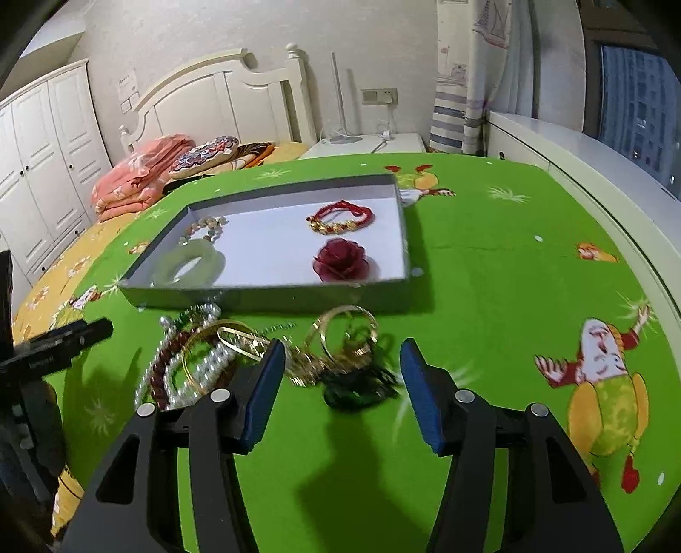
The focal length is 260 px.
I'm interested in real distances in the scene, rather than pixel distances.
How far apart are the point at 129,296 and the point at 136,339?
0.180 ft

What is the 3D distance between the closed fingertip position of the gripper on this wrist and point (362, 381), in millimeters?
23

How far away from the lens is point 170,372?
6.31 inches

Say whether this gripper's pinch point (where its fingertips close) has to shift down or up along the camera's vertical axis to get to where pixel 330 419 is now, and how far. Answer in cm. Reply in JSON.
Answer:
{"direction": "down", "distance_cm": 4.0}

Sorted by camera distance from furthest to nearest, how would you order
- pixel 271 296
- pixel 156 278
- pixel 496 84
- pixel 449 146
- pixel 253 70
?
1. pixel 253 70
2. pixel 449 146
3. pixel 496 84
4. pixel 156 278
5. pixel 271 296

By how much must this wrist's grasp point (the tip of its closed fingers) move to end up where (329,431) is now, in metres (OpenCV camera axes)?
(-0.008, 0.045, -0.003)

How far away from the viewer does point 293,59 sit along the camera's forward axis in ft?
2.997

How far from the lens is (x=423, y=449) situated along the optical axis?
0.111m

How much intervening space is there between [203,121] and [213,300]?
1590 mm

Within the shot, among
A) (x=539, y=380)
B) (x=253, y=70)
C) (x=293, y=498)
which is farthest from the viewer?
(x=253, y=70)

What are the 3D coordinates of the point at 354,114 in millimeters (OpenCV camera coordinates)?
(60, -842, 1134)

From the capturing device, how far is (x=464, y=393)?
0.074 meters

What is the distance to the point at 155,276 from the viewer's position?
23.0 cm

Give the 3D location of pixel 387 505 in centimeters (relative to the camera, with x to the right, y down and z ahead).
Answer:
(2.2, 10.9, 9.2)

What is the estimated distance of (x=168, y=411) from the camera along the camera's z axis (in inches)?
2.63

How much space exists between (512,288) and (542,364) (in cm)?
6.9

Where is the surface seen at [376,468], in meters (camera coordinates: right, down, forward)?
(0.017, 0.095, 0.108)

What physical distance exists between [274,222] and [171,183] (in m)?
1.119

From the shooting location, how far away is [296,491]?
10.2 cm

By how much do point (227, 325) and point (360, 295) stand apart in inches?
3.73

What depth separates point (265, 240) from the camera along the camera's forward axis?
0.878 feet

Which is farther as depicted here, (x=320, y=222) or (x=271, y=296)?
(x=320, y=222)

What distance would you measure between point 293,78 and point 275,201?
1.132 metres

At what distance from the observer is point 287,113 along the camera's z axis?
3.759 ft

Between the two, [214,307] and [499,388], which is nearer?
[499,388]

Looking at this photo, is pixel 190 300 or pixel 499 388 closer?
pixel 499 388

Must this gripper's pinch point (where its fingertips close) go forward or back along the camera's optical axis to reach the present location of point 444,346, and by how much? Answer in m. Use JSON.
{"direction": "forward", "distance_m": 0.024}
